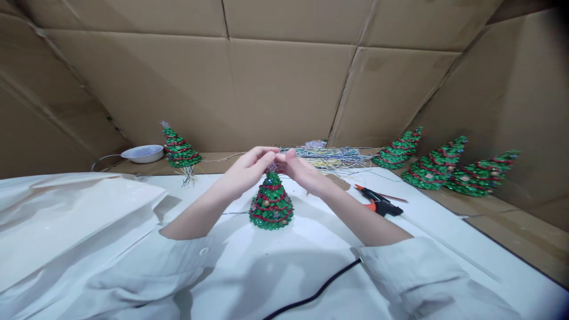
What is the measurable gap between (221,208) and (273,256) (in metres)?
0.176

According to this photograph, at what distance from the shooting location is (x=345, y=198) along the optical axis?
0.197 metres

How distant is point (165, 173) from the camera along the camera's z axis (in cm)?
45.8

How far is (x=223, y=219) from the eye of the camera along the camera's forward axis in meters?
0.312

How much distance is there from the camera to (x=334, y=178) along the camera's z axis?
447mm

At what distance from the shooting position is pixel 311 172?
192 mm

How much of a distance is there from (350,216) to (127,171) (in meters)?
0.690

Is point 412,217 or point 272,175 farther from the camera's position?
point 412,217

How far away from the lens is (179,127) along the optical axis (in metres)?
0.554

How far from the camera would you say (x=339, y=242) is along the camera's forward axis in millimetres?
272

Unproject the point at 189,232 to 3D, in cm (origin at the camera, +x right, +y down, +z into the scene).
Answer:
(-11.4, 11.6, 17.0)

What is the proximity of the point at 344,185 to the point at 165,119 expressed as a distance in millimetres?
733

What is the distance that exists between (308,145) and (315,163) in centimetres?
20.2

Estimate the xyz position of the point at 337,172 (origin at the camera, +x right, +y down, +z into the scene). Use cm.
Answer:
(18.8, 5.0, 47.7)

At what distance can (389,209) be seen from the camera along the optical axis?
0.327m

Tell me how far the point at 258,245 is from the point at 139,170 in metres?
0.515

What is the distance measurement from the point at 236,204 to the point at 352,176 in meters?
0.375

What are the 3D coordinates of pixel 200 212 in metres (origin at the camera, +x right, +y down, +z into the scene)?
(-0.099, 0.081, 0.166)

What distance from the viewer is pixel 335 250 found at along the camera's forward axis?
10.19 inches
